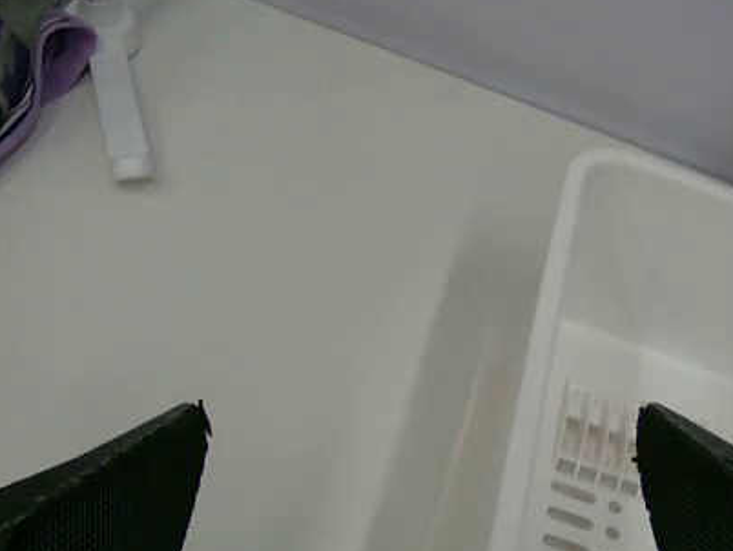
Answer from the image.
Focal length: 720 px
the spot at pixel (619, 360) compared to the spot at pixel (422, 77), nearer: the spot at pixel (619, 360)
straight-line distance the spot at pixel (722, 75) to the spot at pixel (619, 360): 335 millimetres
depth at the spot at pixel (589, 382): 499 millimetres
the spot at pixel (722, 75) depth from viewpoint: 666 millimetres
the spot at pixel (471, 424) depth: 486 millimetres
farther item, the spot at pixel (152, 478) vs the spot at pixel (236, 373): the spot at pixel (236, 373)
